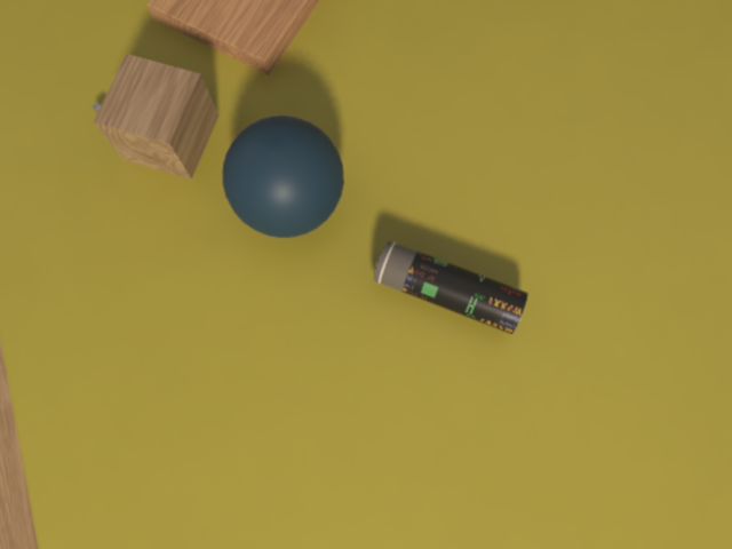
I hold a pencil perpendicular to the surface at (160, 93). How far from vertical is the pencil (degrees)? 0°
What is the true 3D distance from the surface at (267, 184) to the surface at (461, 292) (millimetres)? 100 mm
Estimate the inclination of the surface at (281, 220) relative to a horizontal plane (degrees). 68°
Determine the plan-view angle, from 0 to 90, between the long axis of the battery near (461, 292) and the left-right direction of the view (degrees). 22°
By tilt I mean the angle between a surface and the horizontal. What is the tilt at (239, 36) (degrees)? 0°
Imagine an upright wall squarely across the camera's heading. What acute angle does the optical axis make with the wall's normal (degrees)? 73°
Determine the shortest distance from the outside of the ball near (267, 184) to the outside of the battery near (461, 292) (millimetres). 29 mm
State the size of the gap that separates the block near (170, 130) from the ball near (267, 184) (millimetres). 25 mm
